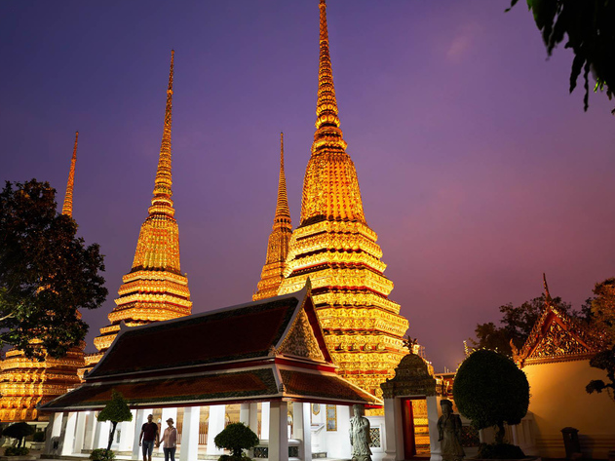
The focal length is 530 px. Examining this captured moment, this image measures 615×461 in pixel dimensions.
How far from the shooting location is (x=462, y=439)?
16.8 m

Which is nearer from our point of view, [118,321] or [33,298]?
[33,298]

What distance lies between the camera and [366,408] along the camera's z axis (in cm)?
2195

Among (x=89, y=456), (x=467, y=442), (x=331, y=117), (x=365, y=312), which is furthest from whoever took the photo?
(x=331, y=117)

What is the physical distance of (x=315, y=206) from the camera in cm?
3284

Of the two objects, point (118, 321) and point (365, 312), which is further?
point (118, 321)

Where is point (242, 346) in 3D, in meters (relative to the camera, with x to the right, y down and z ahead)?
(-2.29, 4.06, 18.45)

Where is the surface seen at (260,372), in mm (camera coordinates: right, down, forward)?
(-1515, 4595, 17039)

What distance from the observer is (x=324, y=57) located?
38077mm

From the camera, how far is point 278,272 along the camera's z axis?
153ft

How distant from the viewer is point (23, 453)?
22402 mm

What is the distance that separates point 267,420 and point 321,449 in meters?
2.61

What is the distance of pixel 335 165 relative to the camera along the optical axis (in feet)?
112

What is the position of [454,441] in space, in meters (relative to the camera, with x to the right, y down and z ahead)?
(4.57, 6.54, 16.53)

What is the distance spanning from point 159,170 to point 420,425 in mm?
31186

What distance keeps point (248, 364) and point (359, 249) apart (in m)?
14.5

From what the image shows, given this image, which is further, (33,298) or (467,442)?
(33,298)

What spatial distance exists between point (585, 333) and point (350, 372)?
1128 cm

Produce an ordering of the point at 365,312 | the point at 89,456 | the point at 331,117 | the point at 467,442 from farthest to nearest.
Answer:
1. the point at 331,117
2. the point at 365,312
3. the point at 89,456
4. the point at 467,442

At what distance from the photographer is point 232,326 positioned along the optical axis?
20.1 m

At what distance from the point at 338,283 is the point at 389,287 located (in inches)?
158

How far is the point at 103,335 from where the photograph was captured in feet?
127

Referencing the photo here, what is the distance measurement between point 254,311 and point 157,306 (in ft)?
70.1
